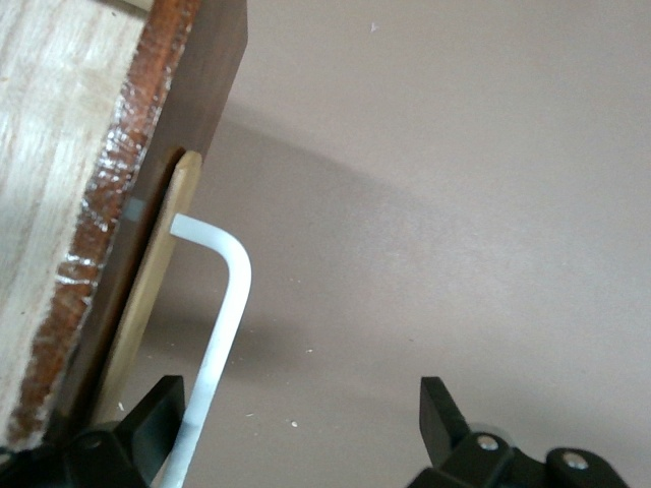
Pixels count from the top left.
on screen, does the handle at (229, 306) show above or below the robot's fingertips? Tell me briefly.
In the photo, the handle at (229, 306) is above the robot's fingertips.
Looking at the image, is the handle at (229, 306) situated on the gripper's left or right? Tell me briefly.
Left.
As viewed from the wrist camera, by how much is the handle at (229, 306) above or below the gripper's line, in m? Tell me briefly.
I'd say 0.05 m up.
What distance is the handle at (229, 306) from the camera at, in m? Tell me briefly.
About 0.13 m from the camera.
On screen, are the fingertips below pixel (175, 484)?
No.
